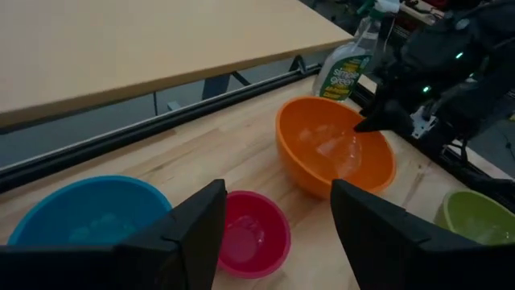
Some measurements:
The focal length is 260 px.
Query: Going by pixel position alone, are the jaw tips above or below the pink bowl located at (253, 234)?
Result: Above.
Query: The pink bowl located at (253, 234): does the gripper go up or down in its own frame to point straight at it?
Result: Down.
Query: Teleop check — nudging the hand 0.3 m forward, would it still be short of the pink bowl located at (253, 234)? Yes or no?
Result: No.
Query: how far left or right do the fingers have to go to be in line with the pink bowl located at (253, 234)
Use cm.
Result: 1.9 cm left.
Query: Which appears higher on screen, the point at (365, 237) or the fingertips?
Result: The fingertips.
